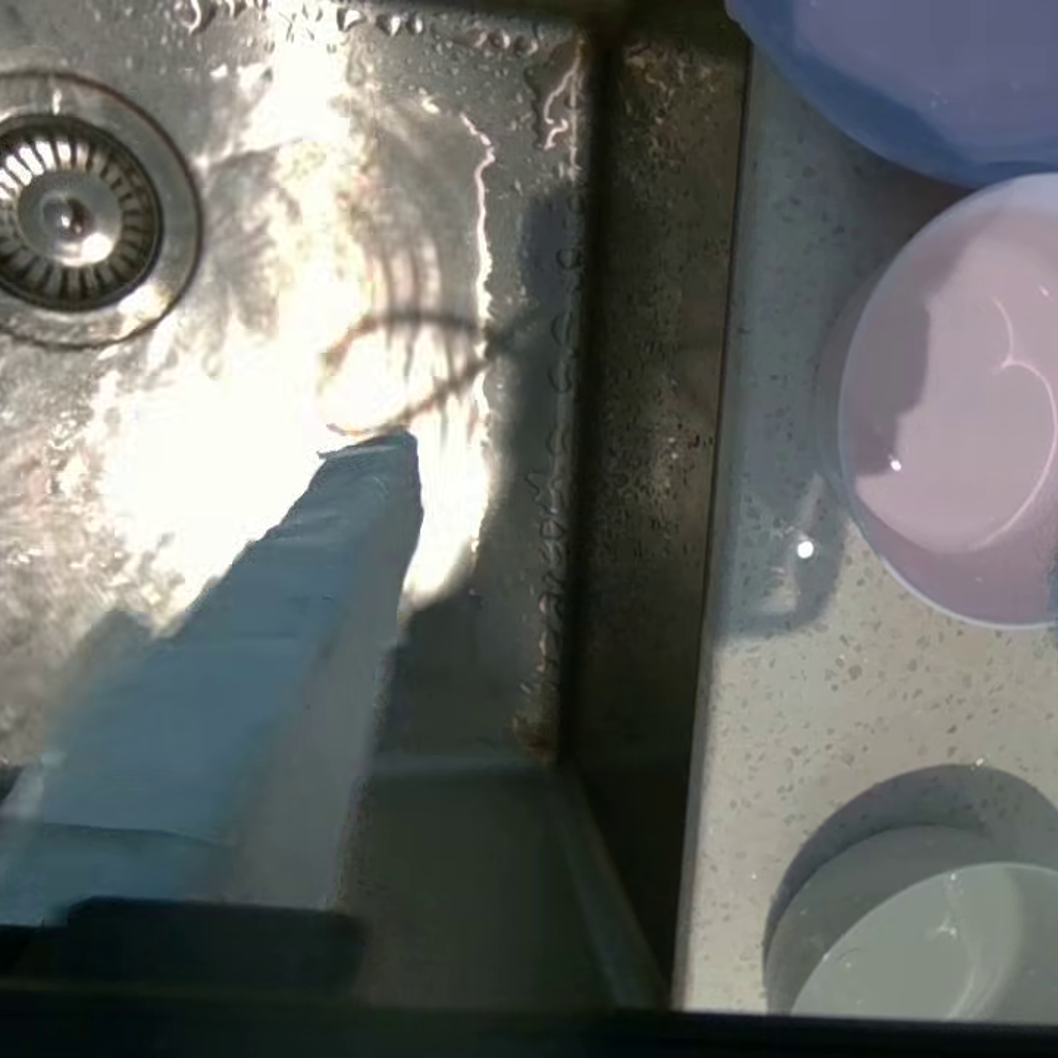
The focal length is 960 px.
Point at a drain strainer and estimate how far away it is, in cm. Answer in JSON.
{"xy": [50, 203], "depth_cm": 42.5}
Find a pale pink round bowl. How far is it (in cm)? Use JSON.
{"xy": [1030, 347], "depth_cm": 29.2}
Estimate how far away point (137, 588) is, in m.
0.46
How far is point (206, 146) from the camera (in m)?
0.43
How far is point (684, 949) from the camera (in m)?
0.32
